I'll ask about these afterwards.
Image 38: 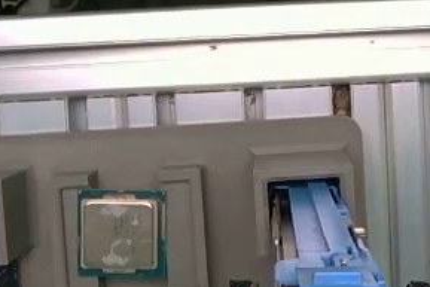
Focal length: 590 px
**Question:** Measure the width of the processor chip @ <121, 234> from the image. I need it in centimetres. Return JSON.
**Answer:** {"value_cm": 3.6}

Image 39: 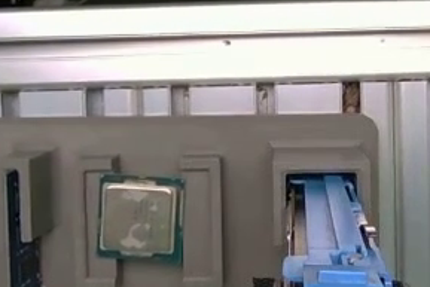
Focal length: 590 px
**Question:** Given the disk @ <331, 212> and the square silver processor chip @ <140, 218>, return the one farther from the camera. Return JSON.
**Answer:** {"value": "square silver processor chip"}

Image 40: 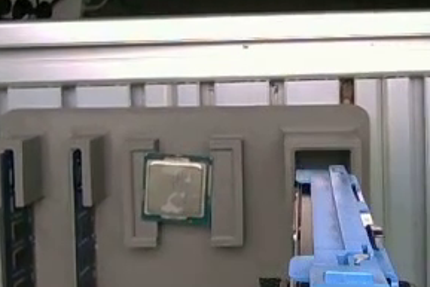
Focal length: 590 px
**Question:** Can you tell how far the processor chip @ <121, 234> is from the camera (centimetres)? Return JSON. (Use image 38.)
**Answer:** {"value_cm": 24.7}

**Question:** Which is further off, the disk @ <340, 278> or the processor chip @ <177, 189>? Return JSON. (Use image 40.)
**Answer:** {"value": "processor chip"}

